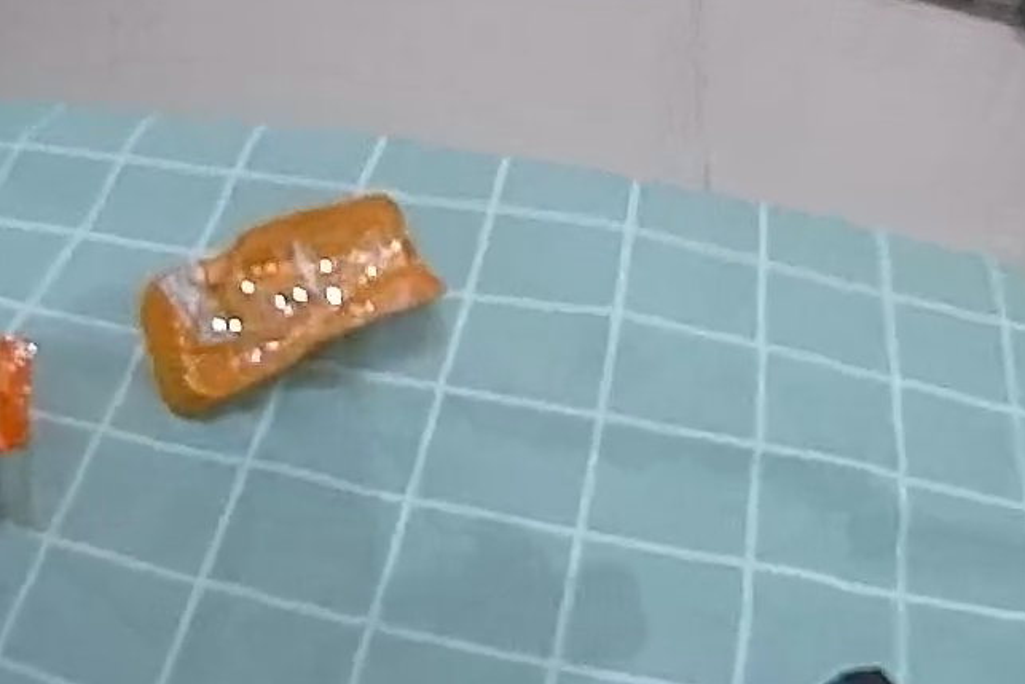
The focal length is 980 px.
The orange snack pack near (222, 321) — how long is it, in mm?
93 millimeters
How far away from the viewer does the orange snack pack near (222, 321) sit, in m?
0.297 meters
